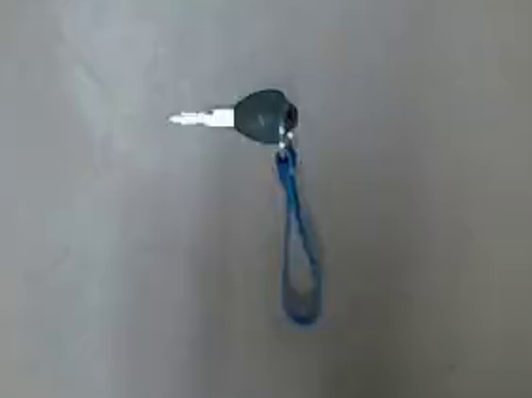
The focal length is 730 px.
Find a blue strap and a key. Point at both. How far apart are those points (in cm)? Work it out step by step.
Blue strap: pixel (300, 304), depth ≈ 39.9 cm
Key: pixel (263, 116), depth ≈ 38.1 cm
Offset across the image ≈ 10.2 cm
Depth offset = 39.9 − 38.1 = 1.8 cm
Straight-line distance = √(offset across the image² + depth offset²) = √(10.2² + 1.8²) = 10.4 cm
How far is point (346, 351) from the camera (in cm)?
40.4
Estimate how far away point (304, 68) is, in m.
0.380
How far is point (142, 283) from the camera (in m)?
0.392
